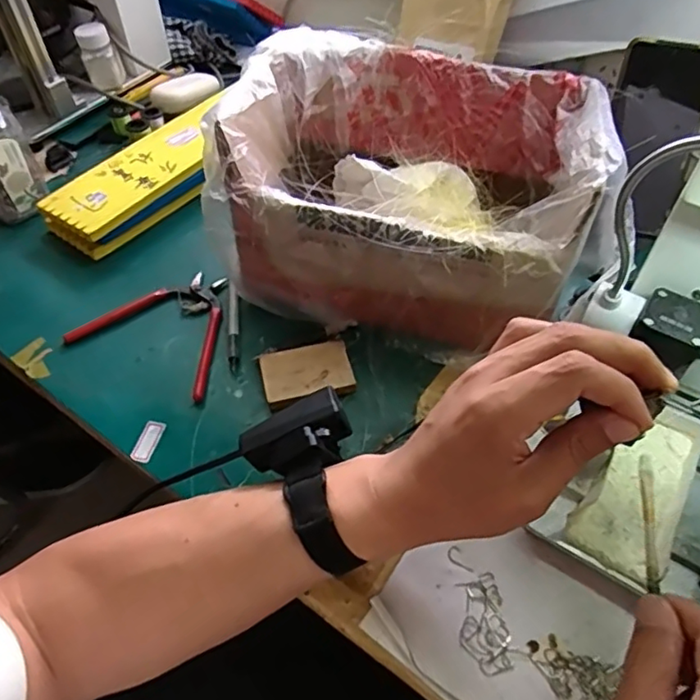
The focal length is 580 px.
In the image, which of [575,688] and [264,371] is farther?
[264,371]

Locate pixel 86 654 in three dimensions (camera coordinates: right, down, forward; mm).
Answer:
(-149, 173, 327)

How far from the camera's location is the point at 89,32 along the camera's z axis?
679 millimetres

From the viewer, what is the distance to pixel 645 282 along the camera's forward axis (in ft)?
1.344

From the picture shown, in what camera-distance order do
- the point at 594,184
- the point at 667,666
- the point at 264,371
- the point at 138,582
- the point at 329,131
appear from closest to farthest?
the point at 667,666 → the point at 138,582 → the point at 594,184 → the point at 264,371 → the point at 329,131

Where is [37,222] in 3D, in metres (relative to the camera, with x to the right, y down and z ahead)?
(-0.321, -0.131, 0.592)

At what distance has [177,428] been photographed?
0.453m

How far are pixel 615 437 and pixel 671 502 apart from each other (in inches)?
5.53

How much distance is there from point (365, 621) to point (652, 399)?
21.7 cm

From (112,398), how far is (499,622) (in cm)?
32.9

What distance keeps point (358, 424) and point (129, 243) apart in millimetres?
308

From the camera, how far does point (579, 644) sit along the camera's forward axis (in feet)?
1.163

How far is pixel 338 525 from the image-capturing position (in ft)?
1.059

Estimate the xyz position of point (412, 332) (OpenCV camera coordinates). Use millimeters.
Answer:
(51, -14, 466)

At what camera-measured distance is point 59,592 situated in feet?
1.077

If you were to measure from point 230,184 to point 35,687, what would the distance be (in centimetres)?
34.4

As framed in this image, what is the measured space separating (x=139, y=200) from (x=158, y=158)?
0.068 meters

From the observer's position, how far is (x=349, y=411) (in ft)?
1.539

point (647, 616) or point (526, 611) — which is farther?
point (526, 611)

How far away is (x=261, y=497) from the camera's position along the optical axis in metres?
0.350

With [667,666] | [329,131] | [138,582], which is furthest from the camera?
[329,131]

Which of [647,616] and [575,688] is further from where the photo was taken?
[575,688]

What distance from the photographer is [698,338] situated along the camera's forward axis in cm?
36.9
